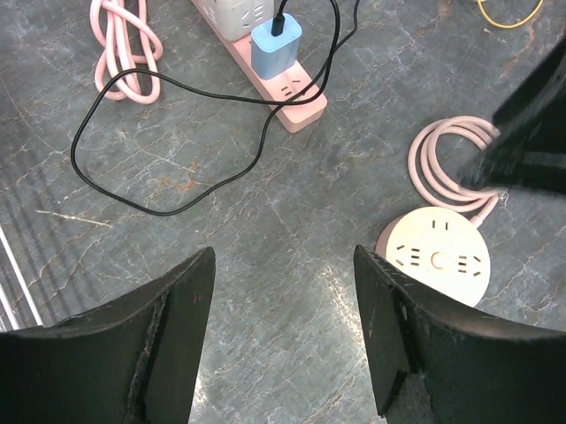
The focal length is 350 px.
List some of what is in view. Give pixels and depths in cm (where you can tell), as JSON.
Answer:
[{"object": "black cable", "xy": [166, 213]}, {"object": "white adapter", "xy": [237, 13], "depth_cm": 29.9}, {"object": "blue plug", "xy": [276, 46], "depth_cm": 29.2}, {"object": "pink power strip", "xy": [299, 99], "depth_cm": 33.1}]

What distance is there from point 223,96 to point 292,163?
9.8 cm

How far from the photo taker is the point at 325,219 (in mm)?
336

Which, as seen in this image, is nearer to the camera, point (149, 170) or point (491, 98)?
point (149, 170)

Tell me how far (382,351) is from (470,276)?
0.246 metres

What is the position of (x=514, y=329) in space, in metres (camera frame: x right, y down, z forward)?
(0.042, 0.022, 0.063)

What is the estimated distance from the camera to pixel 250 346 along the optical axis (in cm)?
30.3

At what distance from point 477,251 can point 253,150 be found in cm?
23.1

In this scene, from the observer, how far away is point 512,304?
0.339 metres

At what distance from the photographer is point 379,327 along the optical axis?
0.108 m

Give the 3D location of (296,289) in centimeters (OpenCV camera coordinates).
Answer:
(0.8, 7.0, 31.8)

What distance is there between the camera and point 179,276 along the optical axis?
0.107 m

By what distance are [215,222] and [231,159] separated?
6.4 cm

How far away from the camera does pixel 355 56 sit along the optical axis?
1.247ft

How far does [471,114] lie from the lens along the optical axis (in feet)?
1.251

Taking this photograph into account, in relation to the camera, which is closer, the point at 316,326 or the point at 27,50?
the point at 316,326

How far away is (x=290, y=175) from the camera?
0.342 m

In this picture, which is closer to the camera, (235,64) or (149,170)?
(149,170)
